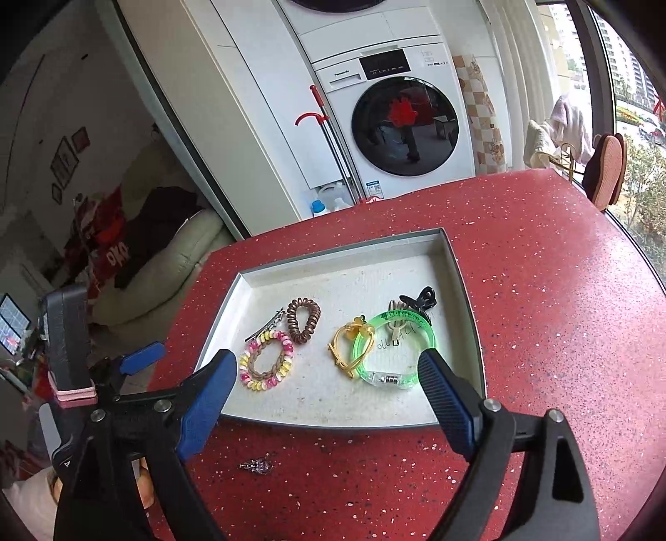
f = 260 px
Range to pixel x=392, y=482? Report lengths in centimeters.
14.7
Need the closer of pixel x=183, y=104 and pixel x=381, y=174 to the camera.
pixel x=183, y=104
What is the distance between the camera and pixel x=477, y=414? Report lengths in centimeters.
6.2
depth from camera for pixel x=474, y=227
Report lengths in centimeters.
29.5
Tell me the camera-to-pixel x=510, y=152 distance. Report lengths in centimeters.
95.5
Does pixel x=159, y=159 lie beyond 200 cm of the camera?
No.
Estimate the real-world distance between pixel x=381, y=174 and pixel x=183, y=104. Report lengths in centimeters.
94.5
